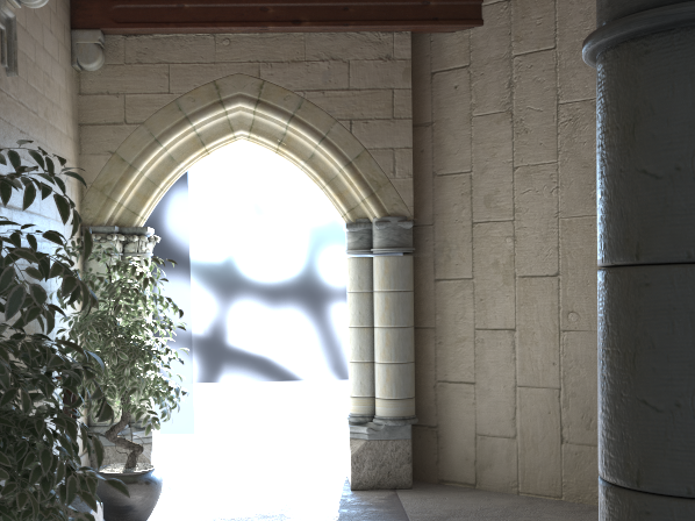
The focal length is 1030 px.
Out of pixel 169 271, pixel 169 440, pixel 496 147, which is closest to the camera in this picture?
pixel 496 147

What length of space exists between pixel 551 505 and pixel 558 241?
5.16 feet

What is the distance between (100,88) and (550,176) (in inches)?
113

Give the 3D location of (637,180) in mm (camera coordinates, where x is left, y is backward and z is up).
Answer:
(-293, -1055, 79)

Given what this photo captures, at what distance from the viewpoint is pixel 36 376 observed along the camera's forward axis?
236 centimetres

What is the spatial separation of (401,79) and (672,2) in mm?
5758

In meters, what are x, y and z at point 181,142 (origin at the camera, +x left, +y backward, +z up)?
(1.07, -6.75, 0.76)

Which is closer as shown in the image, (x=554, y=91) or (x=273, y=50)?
(x=554, y=91)

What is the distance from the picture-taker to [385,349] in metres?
6.63

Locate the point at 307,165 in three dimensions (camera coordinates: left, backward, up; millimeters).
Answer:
(264, -6826, 616)

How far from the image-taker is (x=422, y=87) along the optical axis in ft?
22.7

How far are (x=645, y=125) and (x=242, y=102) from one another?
576 cm

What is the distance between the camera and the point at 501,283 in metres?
6.48

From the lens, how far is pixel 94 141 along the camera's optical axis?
21.7 feet

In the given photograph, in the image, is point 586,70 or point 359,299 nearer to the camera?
point 586,70

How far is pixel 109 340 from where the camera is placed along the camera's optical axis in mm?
5334

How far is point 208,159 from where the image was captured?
850cm

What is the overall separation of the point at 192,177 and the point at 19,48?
329 centimetres

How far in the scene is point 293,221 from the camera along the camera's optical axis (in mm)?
8522

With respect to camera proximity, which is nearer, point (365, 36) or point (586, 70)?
point (586, 70)

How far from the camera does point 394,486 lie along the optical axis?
21.6ft

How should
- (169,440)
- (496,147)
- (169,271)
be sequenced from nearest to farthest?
(496,147) → (169,271) → (169,440)

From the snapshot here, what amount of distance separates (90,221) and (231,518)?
2130 millimetres
